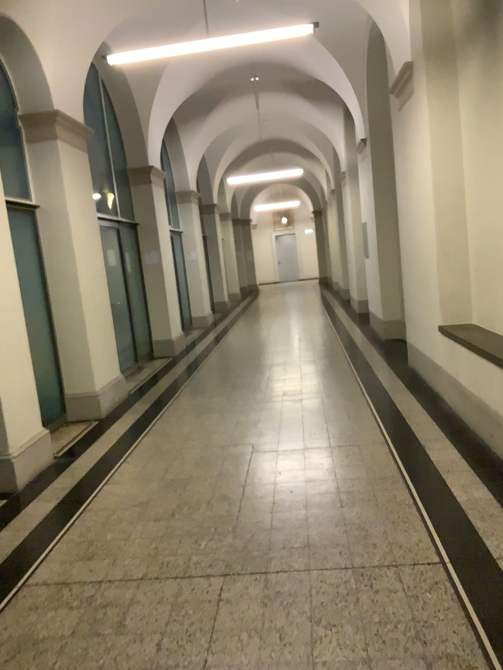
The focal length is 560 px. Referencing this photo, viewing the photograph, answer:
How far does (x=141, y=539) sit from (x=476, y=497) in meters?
1.87

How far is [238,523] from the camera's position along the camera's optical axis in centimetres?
312

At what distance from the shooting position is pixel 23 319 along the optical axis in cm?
442

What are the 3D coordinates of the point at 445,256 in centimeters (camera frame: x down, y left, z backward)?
(-62, -170, -490)

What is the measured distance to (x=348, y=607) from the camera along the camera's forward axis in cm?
233

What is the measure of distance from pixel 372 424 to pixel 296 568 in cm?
212

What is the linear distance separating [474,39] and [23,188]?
3.63 m

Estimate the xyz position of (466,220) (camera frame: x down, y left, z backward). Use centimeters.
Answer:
(-91, -182, -474)

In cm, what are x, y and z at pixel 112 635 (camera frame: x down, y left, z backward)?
(126, 56, -230)

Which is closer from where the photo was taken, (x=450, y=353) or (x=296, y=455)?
(x=296, y=455)

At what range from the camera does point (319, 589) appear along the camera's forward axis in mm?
2465

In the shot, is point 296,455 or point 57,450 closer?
point 296,455

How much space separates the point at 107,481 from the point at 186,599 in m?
1.61

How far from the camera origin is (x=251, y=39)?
156 inches

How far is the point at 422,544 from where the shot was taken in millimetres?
2744

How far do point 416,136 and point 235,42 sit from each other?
1.85 metres

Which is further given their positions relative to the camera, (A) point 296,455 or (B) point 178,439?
(B) point 178,439

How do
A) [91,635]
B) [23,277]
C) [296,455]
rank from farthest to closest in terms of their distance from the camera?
[23,277]
[296,455]
[91,635]

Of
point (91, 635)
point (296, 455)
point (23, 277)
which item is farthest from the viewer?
point (23, 277)

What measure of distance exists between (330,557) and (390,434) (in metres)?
1.76

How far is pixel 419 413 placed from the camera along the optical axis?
15.4ft

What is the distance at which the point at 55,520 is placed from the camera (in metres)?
3.41

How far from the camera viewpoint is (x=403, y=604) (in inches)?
90.8
